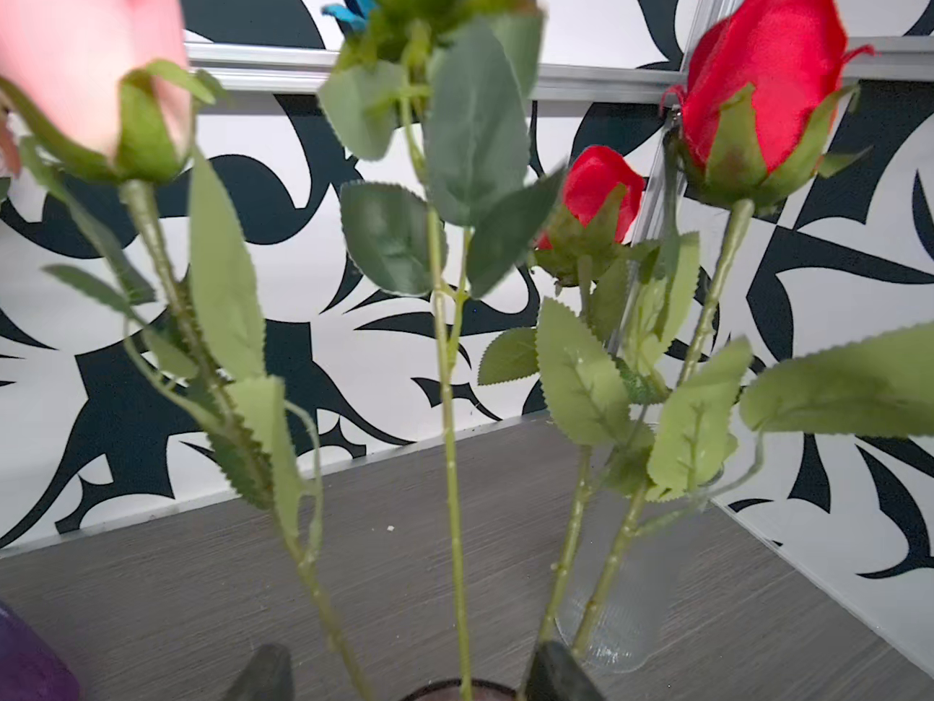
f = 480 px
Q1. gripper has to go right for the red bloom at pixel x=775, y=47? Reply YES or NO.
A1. YES.

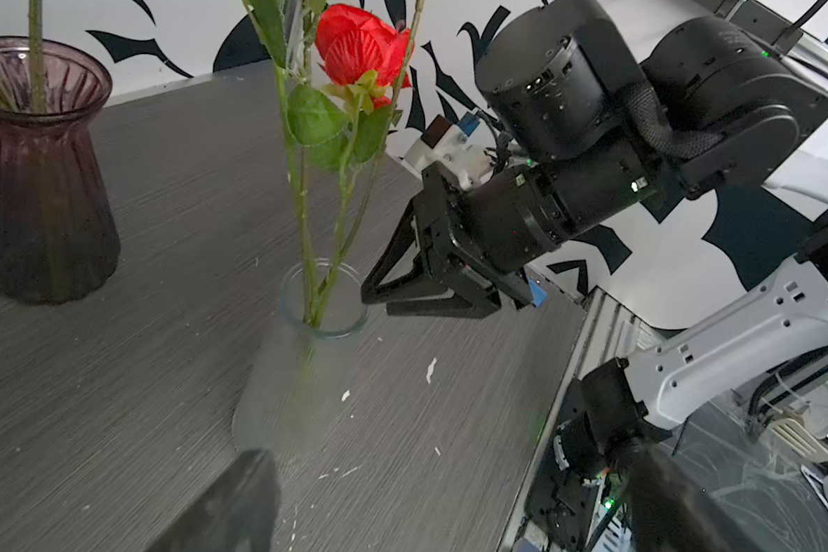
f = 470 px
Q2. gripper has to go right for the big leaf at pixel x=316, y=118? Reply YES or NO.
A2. NO.

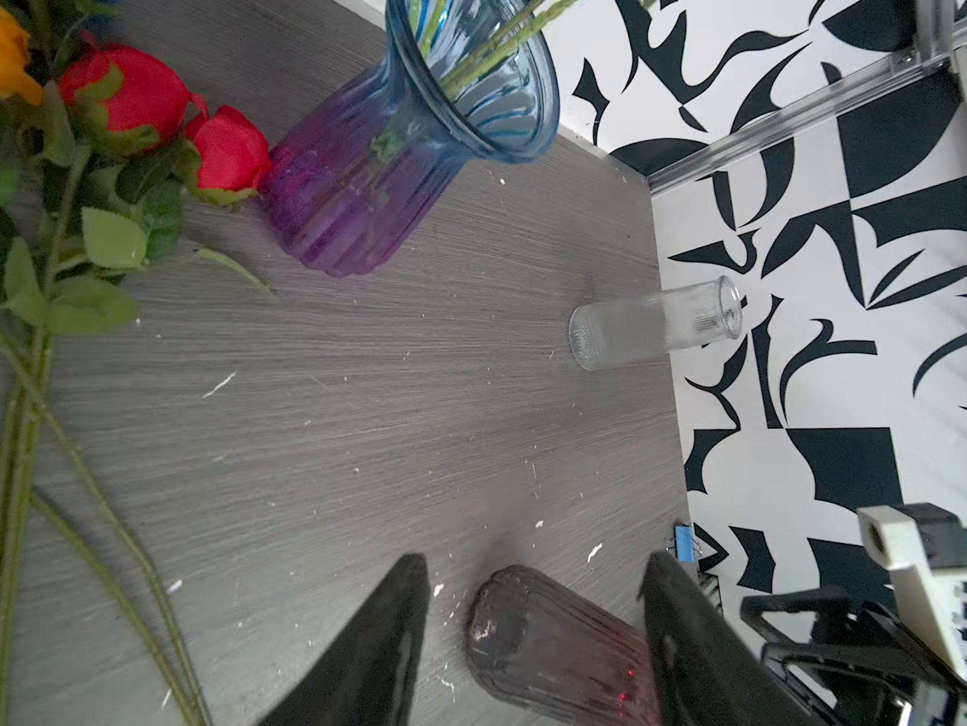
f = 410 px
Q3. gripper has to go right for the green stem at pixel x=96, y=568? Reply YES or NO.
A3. NO.

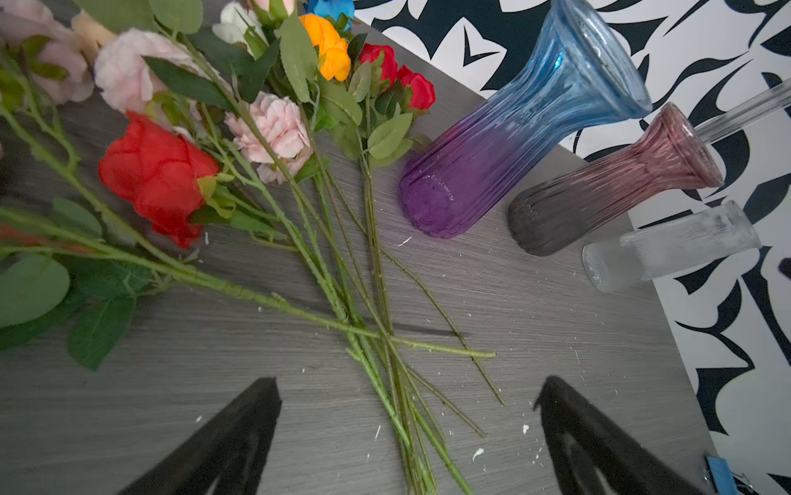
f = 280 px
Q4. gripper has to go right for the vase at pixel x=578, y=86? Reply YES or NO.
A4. YES.

